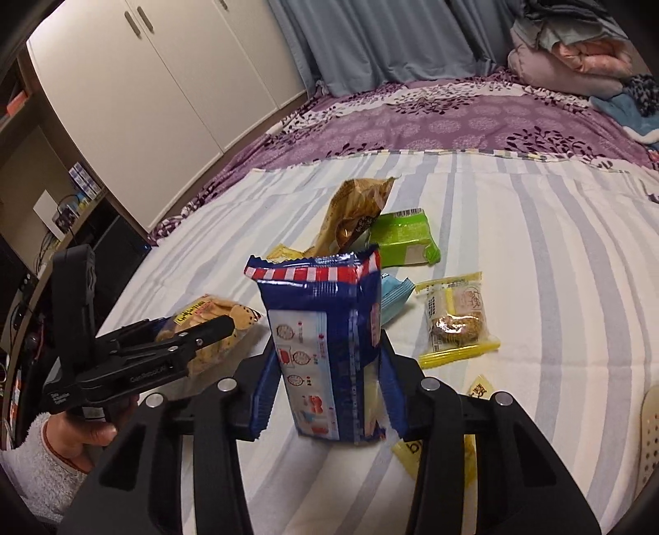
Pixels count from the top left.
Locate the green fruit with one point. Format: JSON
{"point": null}
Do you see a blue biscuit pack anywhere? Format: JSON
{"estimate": true}
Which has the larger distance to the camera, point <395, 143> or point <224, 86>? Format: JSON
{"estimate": "point <224, 86>"}
